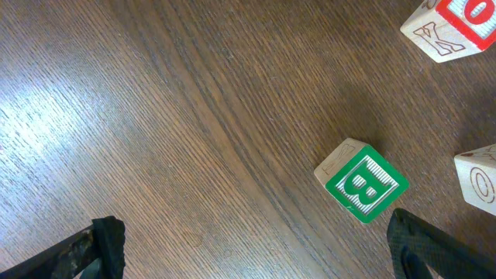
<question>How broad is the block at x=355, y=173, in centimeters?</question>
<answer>5.0</answer>
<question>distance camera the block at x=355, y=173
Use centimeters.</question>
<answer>15.7</answer>
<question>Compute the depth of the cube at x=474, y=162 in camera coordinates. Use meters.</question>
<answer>0.170</answer>
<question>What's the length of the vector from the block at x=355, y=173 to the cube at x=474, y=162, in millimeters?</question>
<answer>89</answer>
